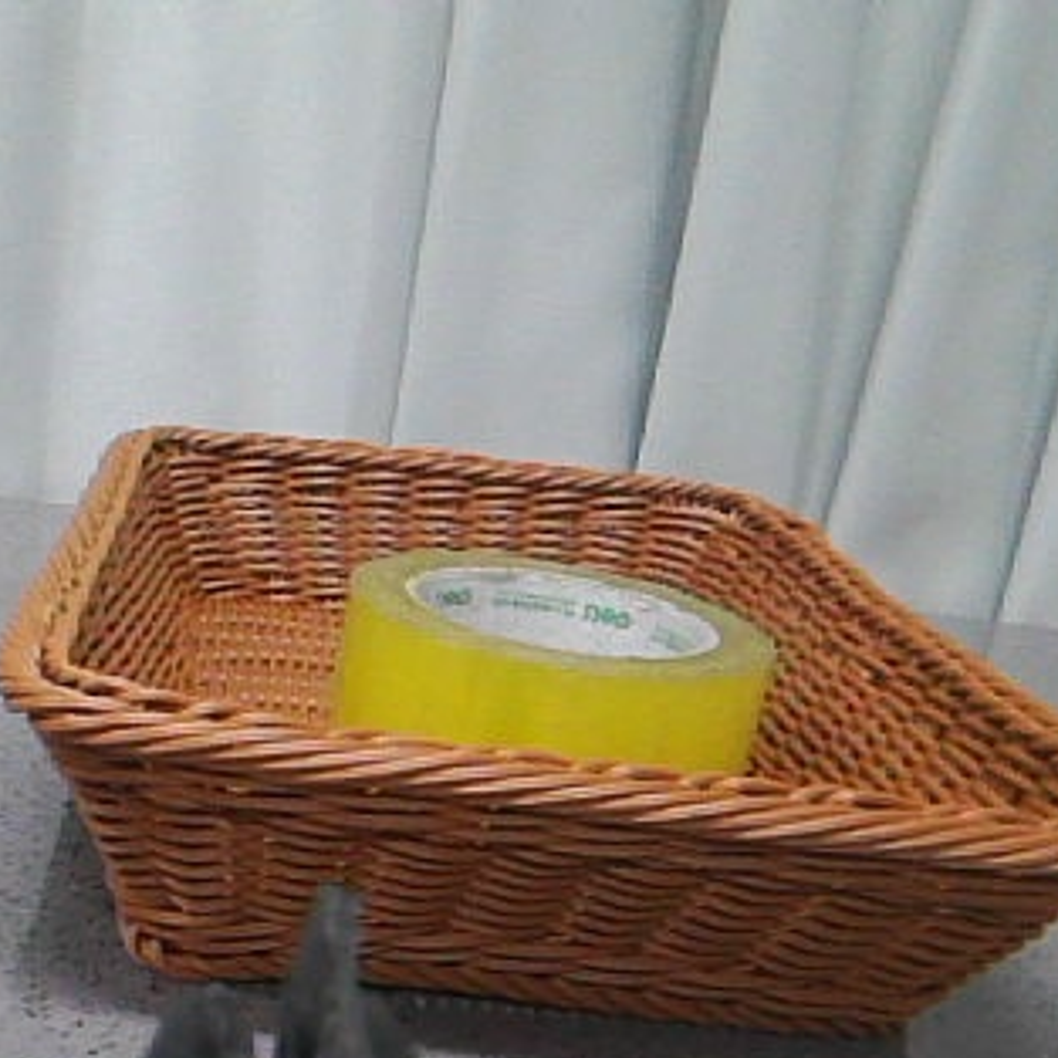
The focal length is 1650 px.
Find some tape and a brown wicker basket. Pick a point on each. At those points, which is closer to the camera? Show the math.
Tape: pixel (505, 650), depth ~ 38.7 cm
Brown wicker basket: pixel (917, 812), depth ~ 31.2 cm
Comparison: 31.2 < 38.7
Closer: brown wicker basket
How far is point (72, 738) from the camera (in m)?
0.305
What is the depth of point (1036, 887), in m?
0.319
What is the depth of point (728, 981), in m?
0.345
